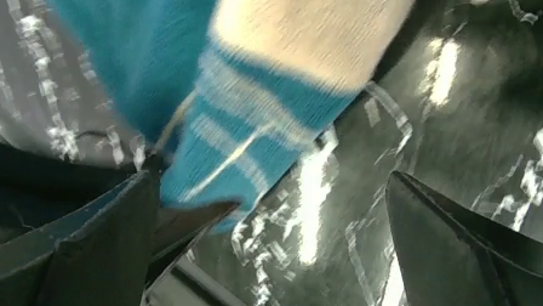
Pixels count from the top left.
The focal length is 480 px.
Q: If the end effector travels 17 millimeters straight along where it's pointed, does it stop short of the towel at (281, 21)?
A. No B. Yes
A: B
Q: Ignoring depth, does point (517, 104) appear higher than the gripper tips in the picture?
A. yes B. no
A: A
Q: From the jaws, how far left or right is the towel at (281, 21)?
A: right by 3 millimeters
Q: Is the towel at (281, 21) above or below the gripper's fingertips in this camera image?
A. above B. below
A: A
